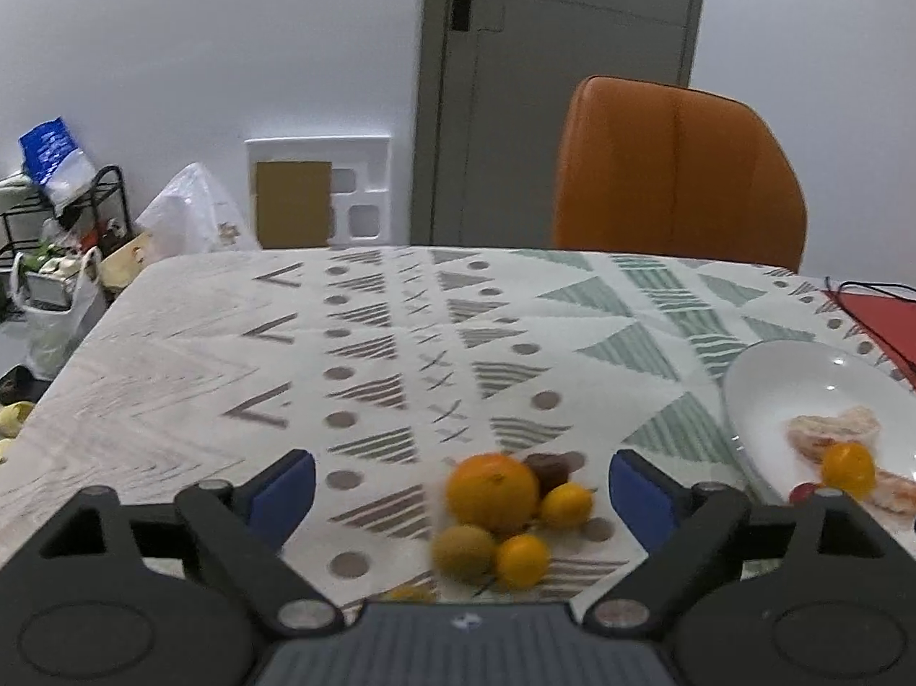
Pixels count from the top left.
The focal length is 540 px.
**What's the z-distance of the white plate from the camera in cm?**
Estimated at 33.9 centimetres.

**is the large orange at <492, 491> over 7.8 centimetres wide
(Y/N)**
N

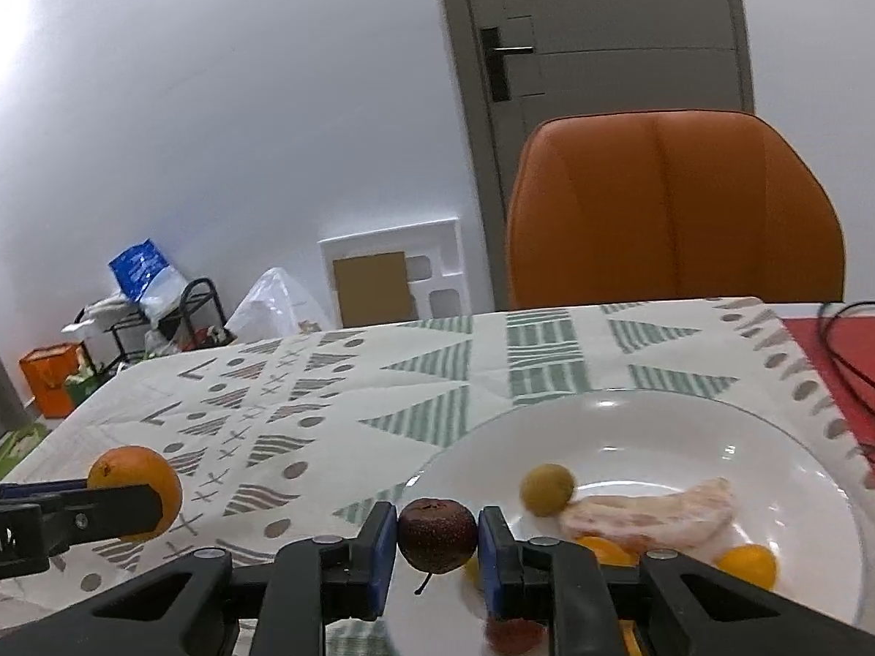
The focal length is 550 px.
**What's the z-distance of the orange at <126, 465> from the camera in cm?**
Estimated at 19.2 centimetres.

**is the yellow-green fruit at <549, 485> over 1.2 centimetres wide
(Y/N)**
Y

